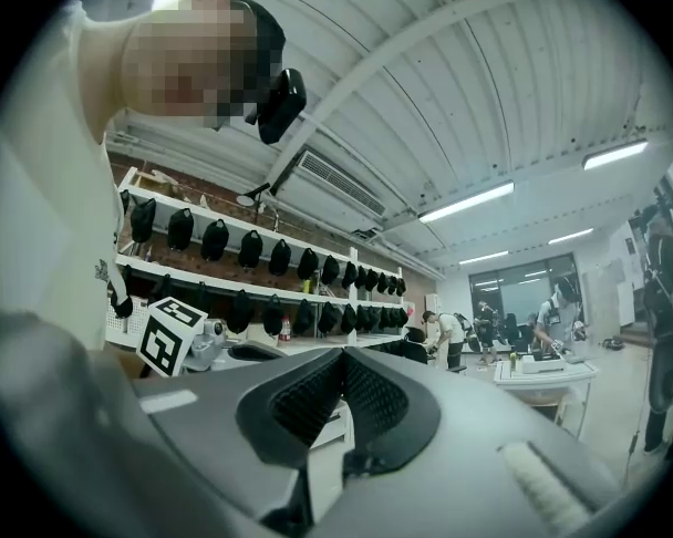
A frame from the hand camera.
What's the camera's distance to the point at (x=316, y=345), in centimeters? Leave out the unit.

130

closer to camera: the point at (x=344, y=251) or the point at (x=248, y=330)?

point at (x=248, y=330)

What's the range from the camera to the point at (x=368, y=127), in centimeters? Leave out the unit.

125

